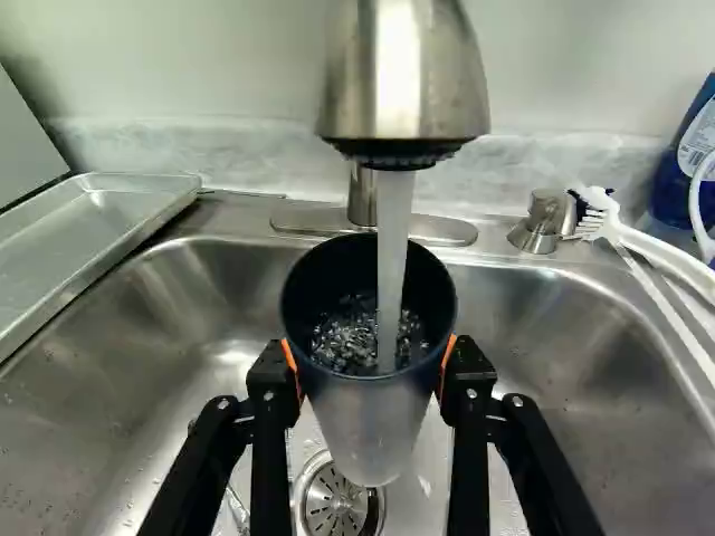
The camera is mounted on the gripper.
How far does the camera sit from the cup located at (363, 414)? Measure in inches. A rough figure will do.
~4 in
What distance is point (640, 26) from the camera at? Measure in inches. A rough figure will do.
~10 in
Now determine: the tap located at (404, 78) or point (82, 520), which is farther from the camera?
point (82, 520)
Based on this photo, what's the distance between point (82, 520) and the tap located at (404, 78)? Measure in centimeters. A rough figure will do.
~47 cm
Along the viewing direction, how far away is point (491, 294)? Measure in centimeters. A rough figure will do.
~32 cm
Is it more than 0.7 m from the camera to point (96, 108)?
no
